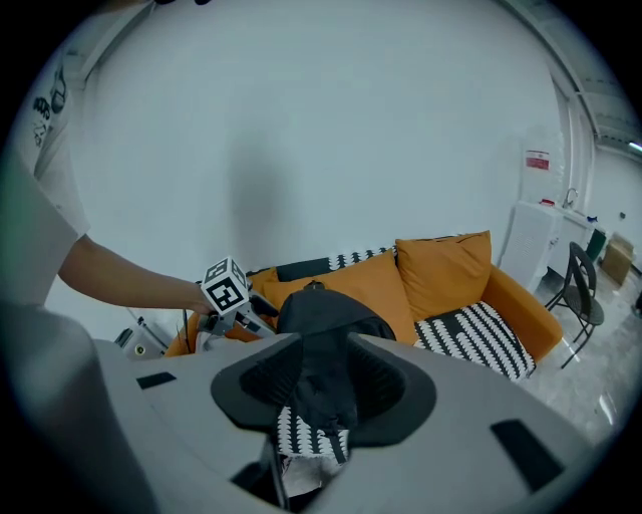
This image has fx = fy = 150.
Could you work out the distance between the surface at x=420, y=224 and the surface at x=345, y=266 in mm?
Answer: Around 433 millimeters, point to point.
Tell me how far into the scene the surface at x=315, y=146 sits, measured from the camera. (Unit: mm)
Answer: The camera is 509 millimeters from the surface at x=315, y=146.
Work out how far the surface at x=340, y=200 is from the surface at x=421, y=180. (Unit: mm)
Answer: I get 388 millimeters.
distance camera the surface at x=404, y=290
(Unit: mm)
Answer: Close to 545 millimeters.
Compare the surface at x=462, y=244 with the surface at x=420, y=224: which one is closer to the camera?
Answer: The surface at x=462, y=244, I think.
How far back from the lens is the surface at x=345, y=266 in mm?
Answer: 667 millimeters or so.
